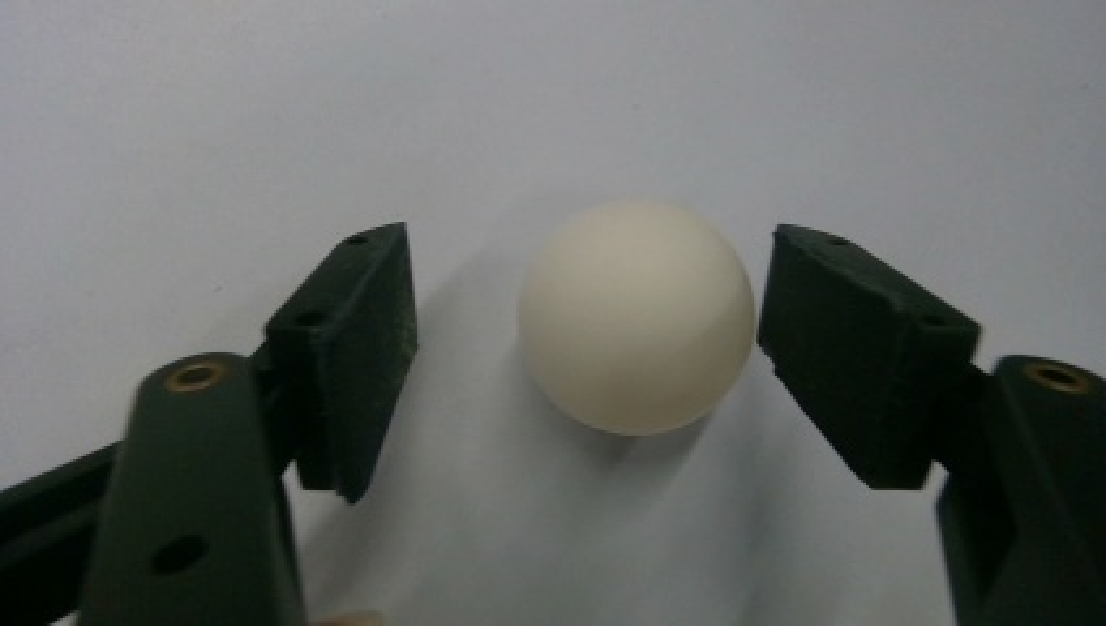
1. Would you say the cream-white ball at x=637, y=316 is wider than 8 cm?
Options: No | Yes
No
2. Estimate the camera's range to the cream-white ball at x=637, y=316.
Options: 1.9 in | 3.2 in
3.2 in
